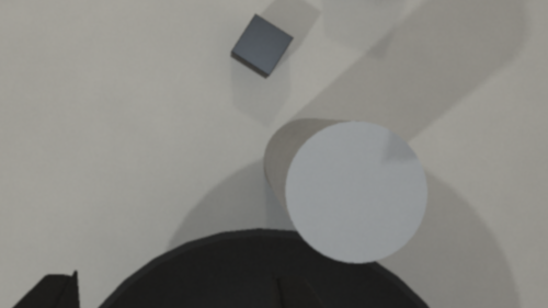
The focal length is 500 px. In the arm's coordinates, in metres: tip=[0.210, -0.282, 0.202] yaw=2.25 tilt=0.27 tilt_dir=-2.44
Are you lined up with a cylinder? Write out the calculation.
Cylinder: at (346, 186)
Spot straight below the gripper: (201, 197)
Offset right in the picture ≈ 0.048 m
Offset up in the picture ≈ 0.019 m
Picture right, in the arm's axes = (cos(yaw), sin(yaw)) = (cos(2.25), sin(2.25)) = (-0.628, 0.778)
Picture up, in the arm's axes = (-sin(yaw), cos(yaw)) = (-0.778, -0.628)
Move = offset right × picture right + offset up × picture up = 0.048 × (-0.628, 0.778) + 0.019 × (-0.778, -0.628) = (-0.045, 0.025) m
Target = tip + move = (0.210, -0.282) + (-0.045, 0.025) = (0.165, -0.257) m
Distance to move = √((-0.045)² + 0.025²) = 0.051 m
Lined up (within 0.02 m)? 0.051 ≥ 0.02, so no
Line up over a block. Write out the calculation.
Block: at (261, 46)
Spot straight below the gripper: (201, 197)
Offset right in the picture ≈ 0.027 m
Offset up in the picture ≈ 0.070 m
Picture right, in the arm's axes = (cos(yaw), sin(yaw)) = (cos(2.25), sin(2.25)) = (-0.628, 0.778)
Picture up, in the arm's axes = (-sin(yaw), cos(yaw)) = (-0.778, -0.628)
Move = offset right × picture right + offset up × picture up = 0.027 × (-0.628, 0.778) + 0.070 × (-0.778, -0.628) = (-0.071, -0.023) m
Target = tip + move = (0.210, -0.282) + (-0.071, -0.023) = (0.139, -0.305) m
Distance to move = √((-0.071)² + (-0.023)²) = 0.075 m
Lined up before moving (within 0.02 m)? 0.075 ≥ 0.02, so no
